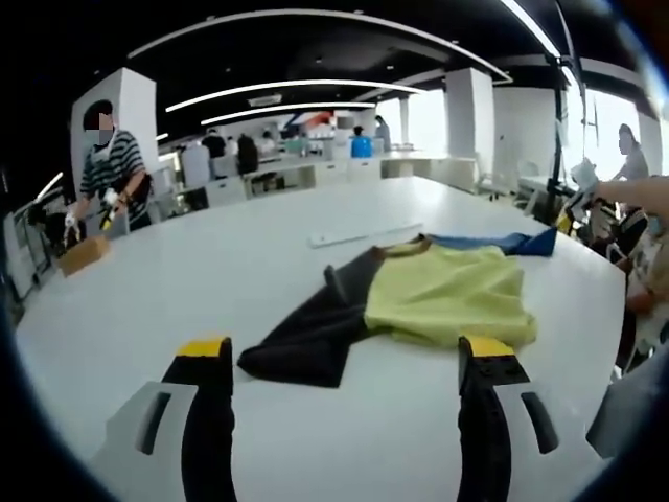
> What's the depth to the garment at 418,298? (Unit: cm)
Approx. 30.9 cm
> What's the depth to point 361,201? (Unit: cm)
Approx. 76.2 cm
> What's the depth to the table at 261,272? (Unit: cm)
Approx. 40.8 cm
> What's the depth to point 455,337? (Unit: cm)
Approx. 23.1 cm
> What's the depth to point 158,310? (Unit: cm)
Approx. 31.0 cm
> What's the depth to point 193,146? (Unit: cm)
Approx. 168.9 cm
